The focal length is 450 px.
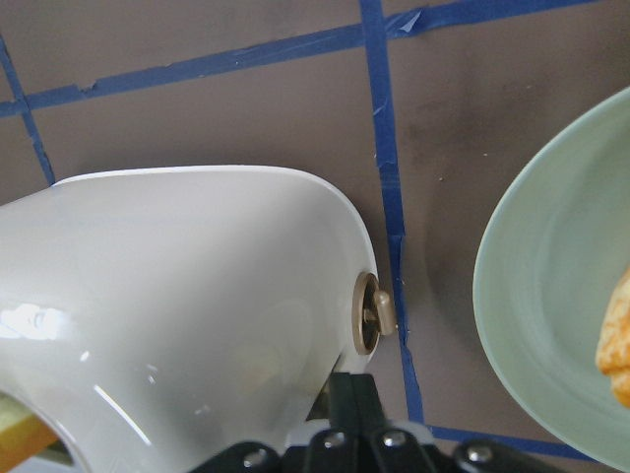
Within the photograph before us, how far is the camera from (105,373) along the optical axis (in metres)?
0.121

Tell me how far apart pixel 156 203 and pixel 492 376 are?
204mm

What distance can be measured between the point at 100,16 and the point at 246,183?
14.1 centimetres

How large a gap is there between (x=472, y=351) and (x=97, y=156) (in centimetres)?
26.5

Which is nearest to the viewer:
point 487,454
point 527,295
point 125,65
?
point 487,454

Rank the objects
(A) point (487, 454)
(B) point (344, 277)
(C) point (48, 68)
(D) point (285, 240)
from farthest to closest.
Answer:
(C) point (48, 68), (B) point (344, 277), (D) point (285, 240), (A) point (487, 454)

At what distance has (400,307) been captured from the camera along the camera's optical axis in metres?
0.263

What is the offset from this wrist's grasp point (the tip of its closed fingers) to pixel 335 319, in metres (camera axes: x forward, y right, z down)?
(0.029, -0.005, -0.024)

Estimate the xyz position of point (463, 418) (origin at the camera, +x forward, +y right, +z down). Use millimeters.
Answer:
(279, 87, 113)

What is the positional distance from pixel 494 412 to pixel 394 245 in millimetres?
119

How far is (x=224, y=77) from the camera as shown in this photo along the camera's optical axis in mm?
245

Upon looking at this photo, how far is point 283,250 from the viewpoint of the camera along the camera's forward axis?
0.176 metres

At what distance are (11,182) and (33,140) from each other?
5.3 centimetres

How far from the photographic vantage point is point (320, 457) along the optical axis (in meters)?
0.106

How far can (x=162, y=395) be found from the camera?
12.4cm

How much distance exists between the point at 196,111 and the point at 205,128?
0.41 inches

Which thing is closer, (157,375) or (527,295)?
(157,375)

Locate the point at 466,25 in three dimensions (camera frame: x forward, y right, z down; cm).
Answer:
(19.4, 6.2, -8.9)

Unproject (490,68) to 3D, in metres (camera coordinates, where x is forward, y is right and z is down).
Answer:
(0.197, 0.074, -0.072)

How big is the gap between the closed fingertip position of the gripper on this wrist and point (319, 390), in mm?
16

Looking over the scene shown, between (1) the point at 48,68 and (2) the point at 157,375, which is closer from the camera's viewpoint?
(2) the point at 157,375

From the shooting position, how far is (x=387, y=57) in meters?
0.211

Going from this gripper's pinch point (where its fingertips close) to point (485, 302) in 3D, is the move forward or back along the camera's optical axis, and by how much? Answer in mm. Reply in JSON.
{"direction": "forward", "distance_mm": 59}

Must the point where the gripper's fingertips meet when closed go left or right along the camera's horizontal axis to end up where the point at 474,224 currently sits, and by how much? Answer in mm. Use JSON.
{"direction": "right", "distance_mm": 66}

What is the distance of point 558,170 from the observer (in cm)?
19.2

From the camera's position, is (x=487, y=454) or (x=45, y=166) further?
(x=45, y=166)

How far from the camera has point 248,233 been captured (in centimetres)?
17.2
